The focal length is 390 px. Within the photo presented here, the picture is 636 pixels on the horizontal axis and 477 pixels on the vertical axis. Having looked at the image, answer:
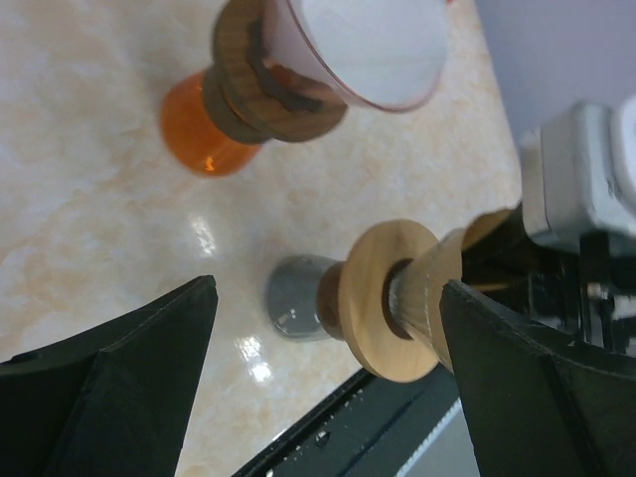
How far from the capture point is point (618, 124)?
111 mm

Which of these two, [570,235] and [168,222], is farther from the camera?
[168,222]

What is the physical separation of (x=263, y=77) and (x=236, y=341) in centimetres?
23.2

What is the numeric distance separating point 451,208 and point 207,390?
423 mm

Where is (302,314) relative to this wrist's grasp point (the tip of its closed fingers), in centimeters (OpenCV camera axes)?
(-2.1, 5.5, 23.2)

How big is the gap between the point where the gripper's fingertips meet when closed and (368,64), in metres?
0.105

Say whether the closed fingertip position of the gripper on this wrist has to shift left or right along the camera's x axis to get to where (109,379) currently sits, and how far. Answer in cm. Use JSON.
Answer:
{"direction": "left", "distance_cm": 4.5}

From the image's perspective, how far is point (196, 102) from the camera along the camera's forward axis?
283mm

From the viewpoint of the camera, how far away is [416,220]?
0.529 metres

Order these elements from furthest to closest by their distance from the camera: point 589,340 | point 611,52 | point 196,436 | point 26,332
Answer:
point 611,52 → point 196,436 → point 26,332 → point 589,340

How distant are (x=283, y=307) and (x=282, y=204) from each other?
0.343 ft

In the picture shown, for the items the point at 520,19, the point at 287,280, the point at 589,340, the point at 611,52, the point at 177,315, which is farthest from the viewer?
the point at 520,19

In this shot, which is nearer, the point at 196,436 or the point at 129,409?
the point at 129,409

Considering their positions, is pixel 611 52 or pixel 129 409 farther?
pixel 611 52

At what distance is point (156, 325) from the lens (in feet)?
0.327

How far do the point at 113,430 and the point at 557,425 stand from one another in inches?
3.49

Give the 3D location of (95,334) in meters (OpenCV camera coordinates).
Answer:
(-0.053, 0.022, 0.090)

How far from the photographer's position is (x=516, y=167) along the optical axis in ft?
2.372

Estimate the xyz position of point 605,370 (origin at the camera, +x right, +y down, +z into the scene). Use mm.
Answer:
(48, 22, 66)

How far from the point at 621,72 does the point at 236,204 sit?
26.39 inches

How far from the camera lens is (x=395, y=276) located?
0.281 m

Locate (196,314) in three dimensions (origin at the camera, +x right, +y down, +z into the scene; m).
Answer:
(-0.042, 0.025, 0.128)

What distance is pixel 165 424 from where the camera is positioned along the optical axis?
10.5cm

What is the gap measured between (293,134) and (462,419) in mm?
490

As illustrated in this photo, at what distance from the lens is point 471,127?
0.638 m

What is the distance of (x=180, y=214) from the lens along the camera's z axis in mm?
334

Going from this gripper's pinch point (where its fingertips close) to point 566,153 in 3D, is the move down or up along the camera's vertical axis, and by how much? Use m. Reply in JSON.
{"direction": "up", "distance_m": 0.045}
